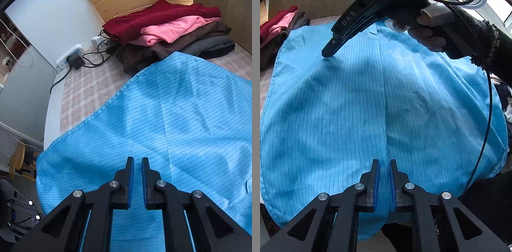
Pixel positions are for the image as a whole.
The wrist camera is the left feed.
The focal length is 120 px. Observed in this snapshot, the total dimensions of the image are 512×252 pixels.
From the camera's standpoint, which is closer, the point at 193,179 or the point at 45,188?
the point at 193,179

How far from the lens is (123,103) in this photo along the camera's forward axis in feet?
0.518

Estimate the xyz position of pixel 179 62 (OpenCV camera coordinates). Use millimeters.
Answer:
(70, -87, 132)

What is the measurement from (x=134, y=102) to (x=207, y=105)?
9.6cm

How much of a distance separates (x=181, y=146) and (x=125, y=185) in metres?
0.072

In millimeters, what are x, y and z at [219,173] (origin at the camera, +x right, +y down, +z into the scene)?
(93, 48, 85)

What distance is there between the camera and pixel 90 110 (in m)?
0.219

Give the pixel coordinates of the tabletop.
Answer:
[54,108]

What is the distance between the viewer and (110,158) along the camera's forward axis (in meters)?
0.130

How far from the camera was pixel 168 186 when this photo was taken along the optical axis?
0.217ft

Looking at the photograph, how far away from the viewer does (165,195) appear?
60 mm

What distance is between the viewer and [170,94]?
14.1cm

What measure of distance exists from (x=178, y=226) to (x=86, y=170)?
0.127 m

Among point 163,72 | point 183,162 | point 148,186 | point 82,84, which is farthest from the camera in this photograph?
point 82,84

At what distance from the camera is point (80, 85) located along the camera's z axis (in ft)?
0.911

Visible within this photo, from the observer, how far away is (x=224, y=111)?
0.114 meters

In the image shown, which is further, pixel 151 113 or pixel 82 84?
pixel 82 84

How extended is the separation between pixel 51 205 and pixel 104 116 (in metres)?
0.172

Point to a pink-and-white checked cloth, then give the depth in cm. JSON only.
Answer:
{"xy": [83, 91], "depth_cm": 25.8}
